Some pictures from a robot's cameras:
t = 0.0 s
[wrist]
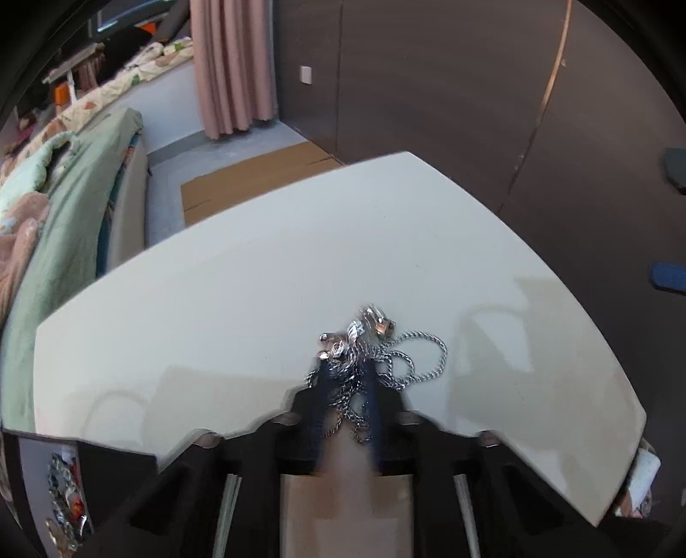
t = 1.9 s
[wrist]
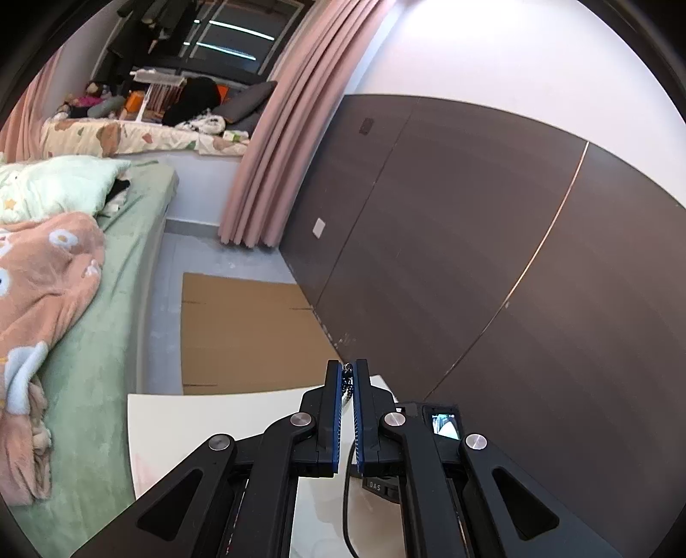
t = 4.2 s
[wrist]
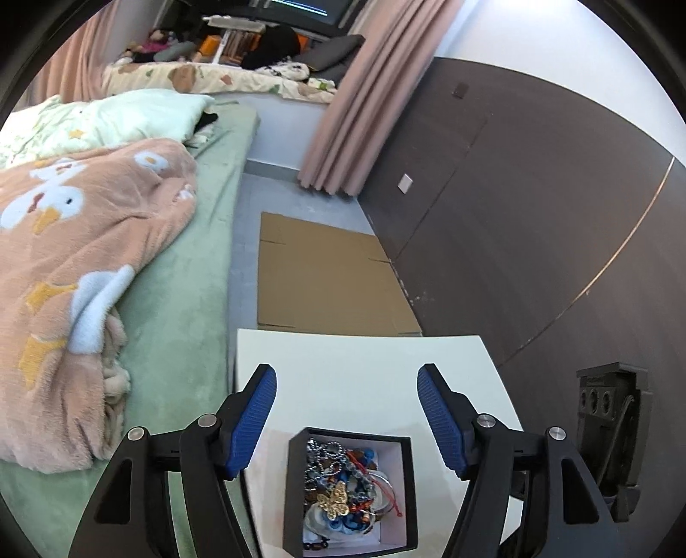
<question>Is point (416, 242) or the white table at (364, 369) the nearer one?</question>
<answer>The white table at (364, 369).</answer>
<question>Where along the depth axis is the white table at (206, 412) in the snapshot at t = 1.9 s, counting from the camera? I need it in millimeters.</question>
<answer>293 mm.</answer>
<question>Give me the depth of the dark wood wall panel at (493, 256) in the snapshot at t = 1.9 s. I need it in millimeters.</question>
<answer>661 mm.</answer>
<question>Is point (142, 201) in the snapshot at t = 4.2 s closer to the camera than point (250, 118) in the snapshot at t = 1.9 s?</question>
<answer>Yes.</answer>
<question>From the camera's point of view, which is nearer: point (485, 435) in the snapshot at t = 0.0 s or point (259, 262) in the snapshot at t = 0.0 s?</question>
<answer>Point (485, 435) in the snapshot at t = 0.0 s.</answer>
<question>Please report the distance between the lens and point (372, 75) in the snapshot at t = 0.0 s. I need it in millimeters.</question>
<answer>605 mm.</answer>
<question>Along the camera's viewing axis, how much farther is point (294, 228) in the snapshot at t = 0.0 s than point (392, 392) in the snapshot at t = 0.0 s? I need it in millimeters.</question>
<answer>85 mm.</answer>
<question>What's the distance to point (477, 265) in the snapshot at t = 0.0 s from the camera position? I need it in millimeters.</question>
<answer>169 mm.</answer>
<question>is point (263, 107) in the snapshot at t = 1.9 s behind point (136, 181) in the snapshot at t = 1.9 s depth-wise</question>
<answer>Yes.</answer>
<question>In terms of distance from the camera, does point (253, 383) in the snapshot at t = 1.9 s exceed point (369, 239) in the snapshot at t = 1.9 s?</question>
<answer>No.</answer>
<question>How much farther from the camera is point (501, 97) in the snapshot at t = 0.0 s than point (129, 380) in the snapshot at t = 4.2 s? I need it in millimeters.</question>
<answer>165 mm.</answer>
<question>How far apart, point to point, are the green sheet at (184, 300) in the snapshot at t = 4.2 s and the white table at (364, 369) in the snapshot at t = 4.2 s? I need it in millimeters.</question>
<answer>244 mm.</answer>
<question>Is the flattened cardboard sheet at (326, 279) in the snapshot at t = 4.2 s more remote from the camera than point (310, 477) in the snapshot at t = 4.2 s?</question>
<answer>Yes.</answer>
